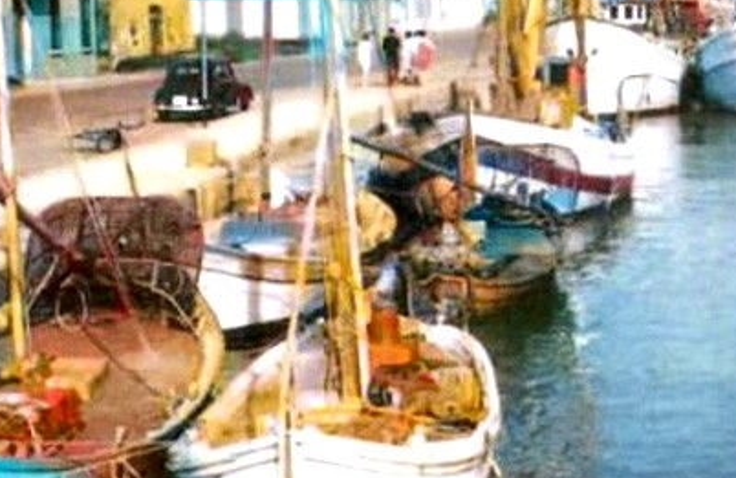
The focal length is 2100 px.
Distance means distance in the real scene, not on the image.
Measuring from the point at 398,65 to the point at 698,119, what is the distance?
10906 mm

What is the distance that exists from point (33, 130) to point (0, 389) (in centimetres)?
2435

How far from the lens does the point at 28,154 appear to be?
3654 centimetres

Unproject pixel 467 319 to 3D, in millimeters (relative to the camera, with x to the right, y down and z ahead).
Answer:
(1258, 1016, 26424)

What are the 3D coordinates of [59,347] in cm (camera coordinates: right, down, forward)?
(-300, 105, 2035)

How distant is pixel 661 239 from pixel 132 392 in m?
18.5

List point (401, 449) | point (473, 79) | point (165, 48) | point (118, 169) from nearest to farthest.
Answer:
point (401, 449), point (118, 169), point (473, 79), point (165, 48)

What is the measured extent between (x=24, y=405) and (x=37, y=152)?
2034 cm

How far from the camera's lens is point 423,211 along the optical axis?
31.8 m

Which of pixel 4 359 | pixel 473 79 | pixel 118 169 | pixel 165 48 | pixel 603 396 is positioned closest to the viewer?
pixel 4 359

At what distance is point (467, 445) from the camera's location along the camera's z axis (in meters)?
16.8

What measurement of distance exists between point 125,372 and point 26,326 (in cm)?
112

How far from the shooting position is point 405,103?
50849 millimetres

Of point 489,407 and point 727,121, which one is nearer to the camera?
point 489,407

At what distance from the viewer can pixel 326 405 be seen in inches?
679

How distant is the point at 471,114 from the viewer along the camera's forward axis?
34281mm

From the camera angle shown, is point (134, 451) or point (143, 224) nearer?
point (134, 451)

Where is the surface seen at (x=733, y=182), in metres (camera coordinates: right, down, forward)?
(7.91, -1.23, 45.47)

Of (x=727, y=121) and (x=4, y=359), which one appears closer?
(x=4, y=359)

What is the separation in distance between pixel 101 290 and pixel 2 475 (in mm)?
6211

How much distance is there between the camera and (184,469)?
16.1 m

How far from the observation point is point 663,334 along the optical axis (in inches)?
1062

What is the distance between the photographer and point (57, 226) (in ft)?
73.5
